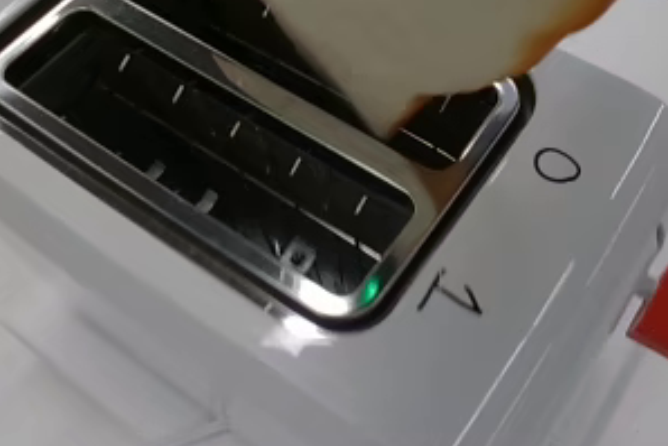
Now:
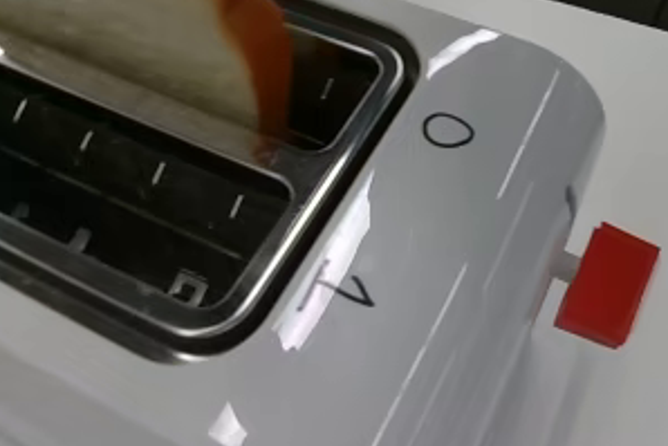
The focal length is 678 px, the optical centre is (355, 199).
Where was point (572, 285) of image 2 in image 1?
[648, 303]
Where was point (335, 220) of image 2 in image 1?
[451, 234]
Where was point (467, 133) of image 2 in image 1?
[574, 170]
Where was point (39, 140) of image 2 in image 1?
[188, 119]
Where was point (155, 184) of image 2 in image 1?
[292, 176]
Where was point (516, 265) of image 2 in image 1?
[603, 290]
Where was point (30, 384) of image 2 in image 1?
[195, 339]
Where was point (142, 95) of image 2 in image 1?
[288, 97]
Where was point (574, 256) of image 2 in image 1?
[654, 280]
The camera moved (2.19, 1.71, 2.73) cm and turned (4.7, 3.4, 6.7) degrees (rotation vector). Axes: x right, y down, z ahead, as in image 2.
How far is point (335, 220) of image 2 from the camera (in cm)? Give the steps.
Match in image 1: (451, 234)
Lens distortion: small
With the camera's turn undone = (451, 234) rotated by (-4.7, -3.4, -6.7) degrees = (418, 280)
Shift in x = 418 − 335 = 83 px
Pixels from centre = 418 − 355 = 63 px
Depth = (focal length × move right − pixels from centre × move ahead) / shift = (678 × 2.19 − 63 × 2.73) / 83 = (1484.82 − 171.99) / 83 = 1312.83 / 83 = 15.8 cm
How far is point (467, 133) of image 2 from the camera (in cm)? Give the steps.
Match in image 1: (574, 170)
Lens distortion: small
With the camera's turn undone = (574, 170) rotated by (-4.7, -3.4, -6.7) degrees = (529, 203)
Shift in y = 203 − 133 = 70 px
Pixels from centre = 203 − 199 = 4 px
Depth = (focal length × move down − pixels from centre × move ahead) / shift = (678 × 1.71 − 4 × 2.73) / 70 = (1159.38 − 10.92) / 70 = 1148.46 / 70 = 16.4 cm
